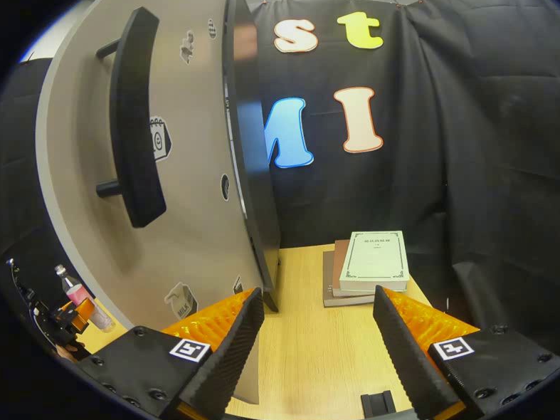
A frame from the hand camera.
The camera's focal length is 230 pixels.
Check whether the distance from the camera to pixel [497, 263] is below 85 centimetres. Yes
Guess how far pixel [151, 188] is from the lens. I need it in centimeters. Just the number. 11.1
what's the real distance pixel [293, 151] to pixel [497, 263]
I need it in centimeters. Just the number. 84.6
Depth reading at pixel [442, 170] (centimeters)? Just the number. 63.2
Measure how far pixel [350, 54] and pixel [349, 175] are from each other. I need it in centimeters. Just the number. 56.2
